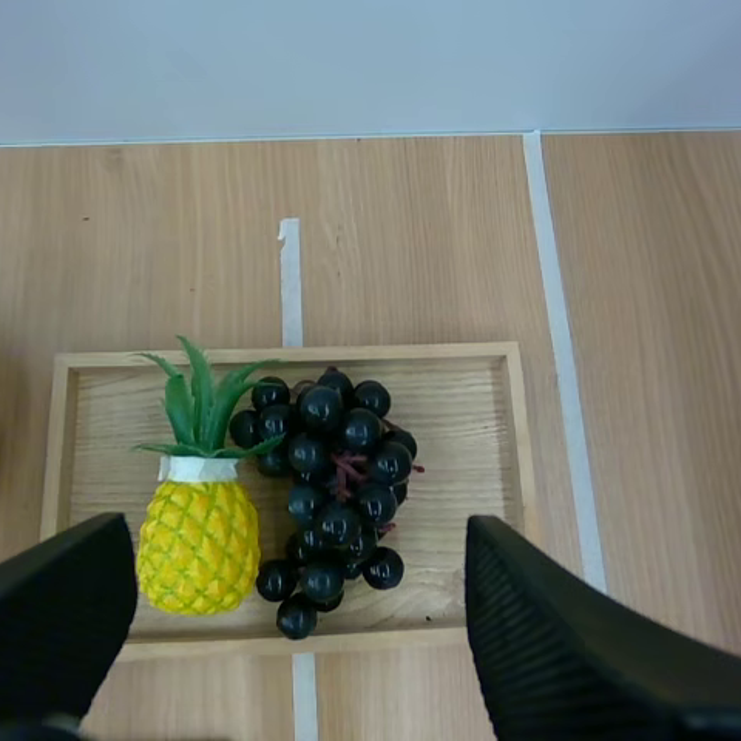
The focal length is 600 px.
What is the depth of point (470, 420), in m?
0.346
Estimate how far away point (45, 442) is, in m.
0.344
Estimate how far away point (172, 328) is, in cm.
36.3
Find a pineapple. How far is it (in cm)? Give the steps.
Location: (199, 536)
Edges: (200, 613), (212, 377)
Span in the image = sqrt((212 - 200)^2 + (613 - 377)^2) = 236 px
Physical span: about 11.0 cm
Depth = focal length * physical span / span in the image = 600 * 11.0 / 236 = 28.0 cm
